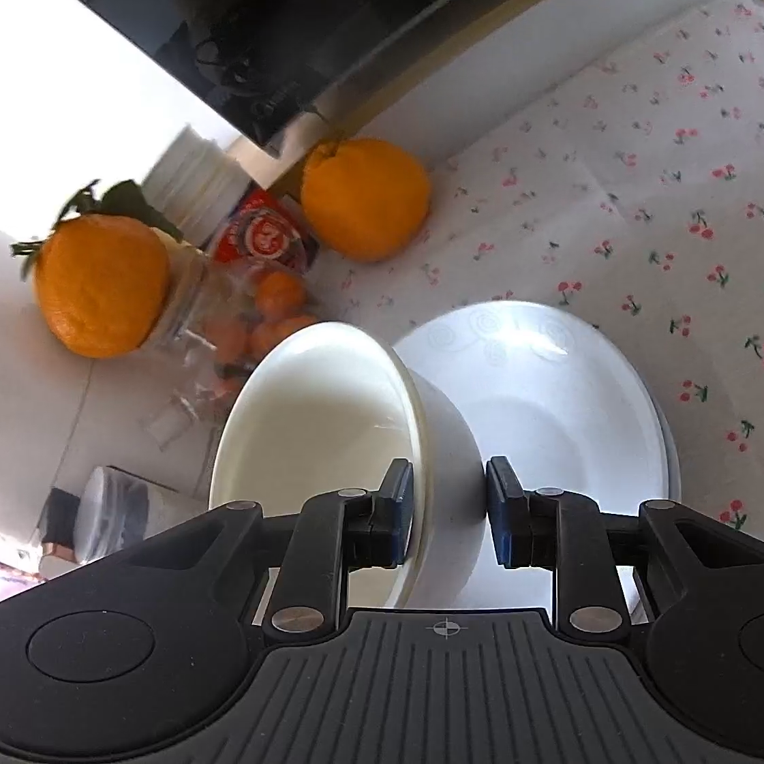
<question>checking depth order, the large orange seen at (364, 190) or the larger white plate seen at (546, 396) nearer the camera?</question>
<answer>larger white plate</answer>
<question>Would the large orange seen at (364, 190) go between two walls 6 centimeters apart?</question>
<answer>no</answer>
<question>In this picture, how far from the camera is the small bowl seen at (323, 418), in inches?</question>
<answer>6.9</answer>
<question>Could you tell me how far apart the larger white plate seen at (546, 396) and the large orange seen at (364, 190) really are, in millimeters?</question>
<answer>202</answer>
